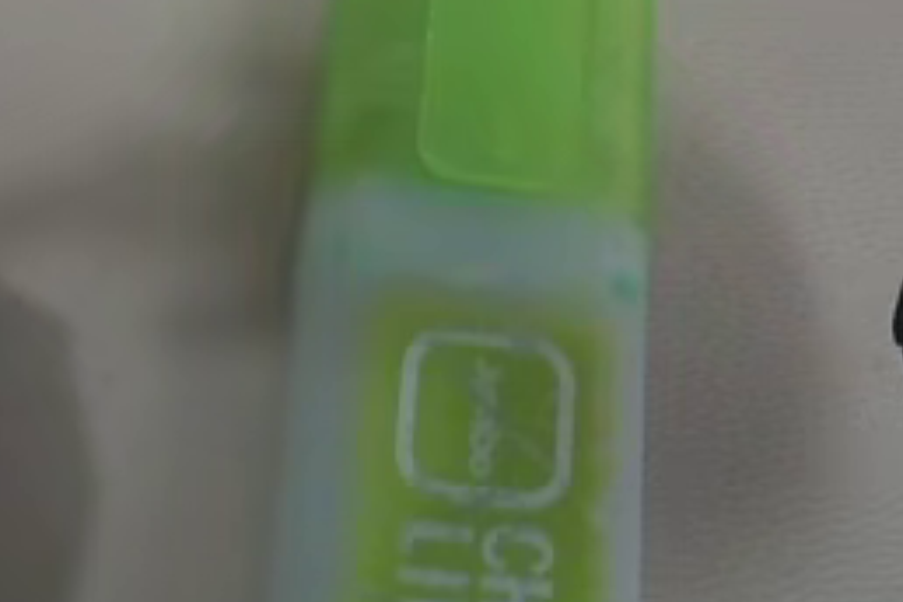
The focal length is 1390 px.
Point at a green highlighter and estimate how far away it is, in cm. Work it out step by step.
Location: (460, 526)
Edge pixels: (290, 422), (640, 440)
Apparent size = √((640 − 290)² + (440 − 422)²) = 350 px
Physical size ≈ 2.3 cm
Depth = focal length × physical size / apparent size = 1390 × 2.3 / 350 = 9.1 cm
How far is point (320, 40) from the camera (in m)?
0.115
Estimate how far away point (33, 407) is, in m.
0.101
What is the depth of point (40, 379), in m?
0.102
